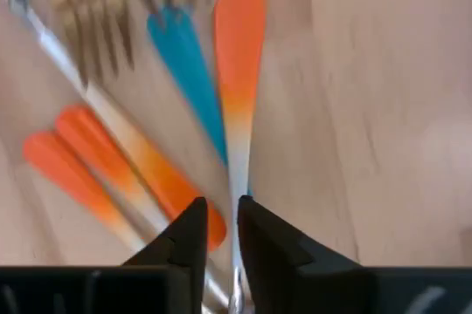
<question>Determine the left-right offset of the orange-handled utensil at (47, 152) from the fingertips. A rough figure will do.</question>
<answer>About 0.07 m to the left.</answer>
